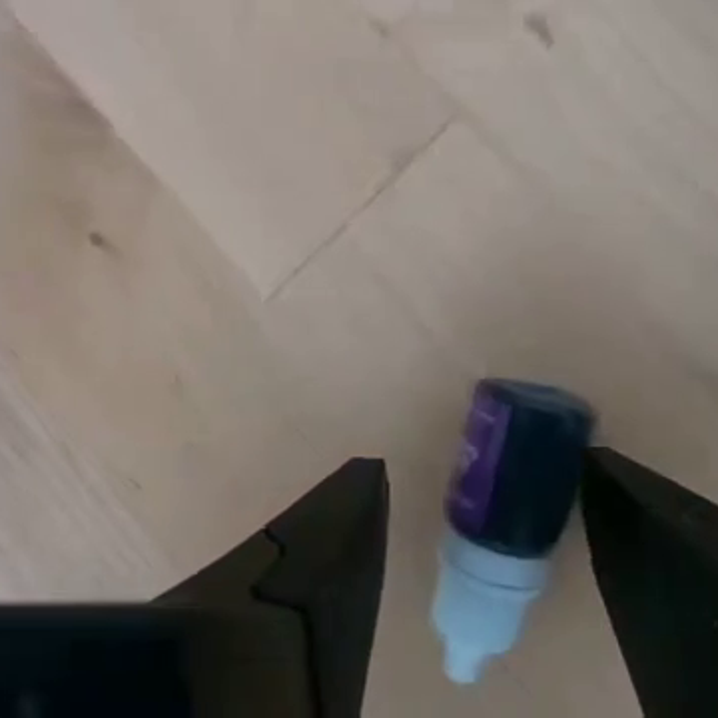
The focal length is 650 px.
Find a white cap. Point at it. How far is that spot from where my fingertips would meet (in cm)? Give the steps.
Where the fingertips would meet: at (488, 470), depth ≈ 10.9 cm
White cap: at (489, 581), depth ≈ 9.2 cm
Ahead = object depth - fingertip depth = 9.2 - 10.9 = -1.7 cm
Right of the fingertips ≈ -0.1 cm
Down from the fingertips ≈ 1.3 cm
Total distance = sqrt(ahead^2 + right^2 + down^2) = sqrt((-1.7)^2 + (-0.1)^2 + 1.3^2) = 2.1 cm
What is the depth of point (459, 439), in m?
0.104
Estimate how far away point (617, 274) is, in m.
0.099
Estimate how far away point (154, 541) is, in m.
0.113
